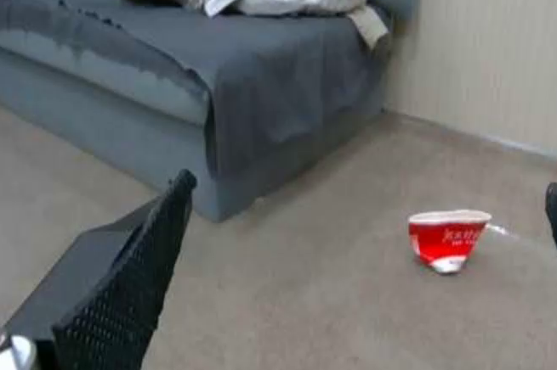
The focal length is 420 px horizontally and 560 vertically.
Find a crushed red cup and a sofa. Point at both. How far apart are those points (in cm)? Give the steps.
Crushed red cup: at (446, 238), depth ≈ 77.7 cm
Sofa: at (184, 67), depth ≈ 76.5 cm
Offset in the image plane ≈ 54.2 cm
Depth offset = 77.7 - 76.5 = 1.2 cm
Distance = sqrt(offset in the image plane^2 + depth offset^2) = sqrt(54.2^2 + 1.2^2) = 54.2 cm
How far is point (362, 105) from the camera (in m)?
1.285
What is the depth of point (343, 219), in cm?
93.5
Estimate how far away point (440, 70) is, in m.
1.310
